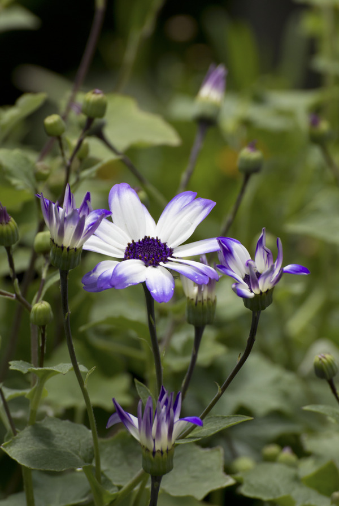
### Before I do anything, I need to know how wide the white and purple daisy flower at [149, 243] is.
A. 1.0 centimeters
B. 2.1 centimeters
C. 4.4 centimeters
C

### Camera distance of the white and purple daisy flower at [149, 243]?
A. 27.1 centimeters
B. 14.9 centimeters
A

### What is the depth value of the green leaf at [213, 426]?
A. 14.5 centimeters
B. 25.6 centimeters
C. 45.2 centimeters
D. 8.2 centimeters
B

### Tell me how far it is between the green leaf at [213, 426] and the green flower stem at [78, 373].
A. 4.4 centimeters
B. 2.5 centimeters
A

